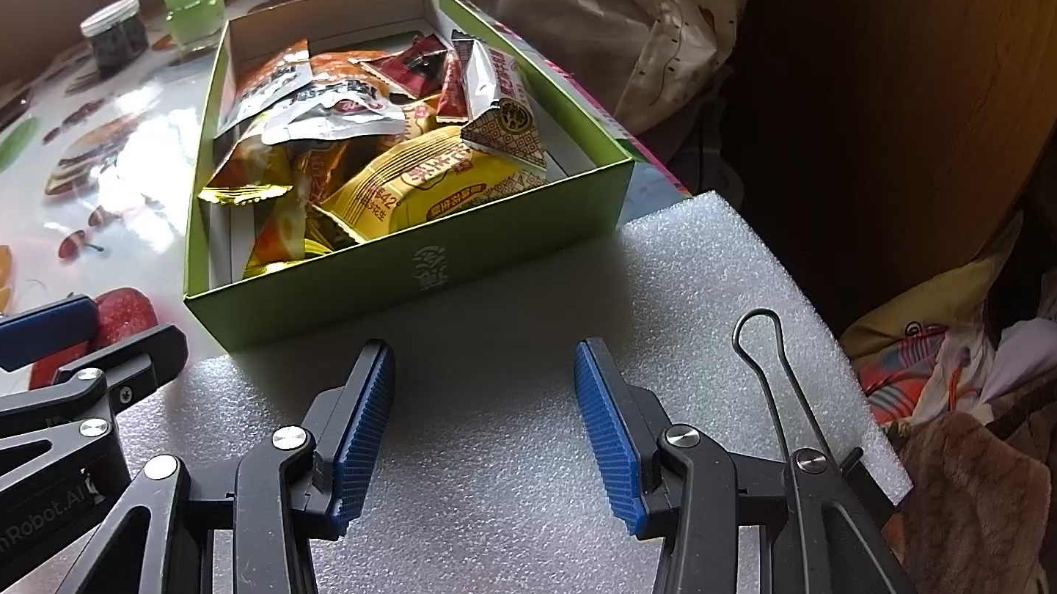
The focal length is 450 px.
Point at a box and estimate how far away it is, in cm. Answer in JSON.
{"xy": [334, 20], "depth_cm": 28.6}
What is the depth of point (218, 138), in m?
0.171
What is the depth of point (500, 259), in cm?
14.7
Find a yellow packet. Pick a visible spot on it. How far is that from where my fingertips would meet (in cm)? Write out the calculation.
Where the fingertips would meet: pixel (485, 357), depth ≈ 12.9 cm
Yellow packet: pixel (431, 176), depth ≈ 14.3 cm
Forward = object depth - fingertip depth = 14.3 - 12.9 = 1.4 cm
Right of the fingertips ≈ -1.7 cm
Down from the fingertips ≈ -5.5 cm
Total distance = √(forward² + right² + down²) = √(1.4² + (-1.7)² + (-5.5)²) = 5.9 cm
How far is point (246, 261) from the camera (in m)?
0.159
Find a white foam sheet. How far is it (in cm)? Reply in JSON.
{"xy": [488, 563], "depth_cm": 8.9}
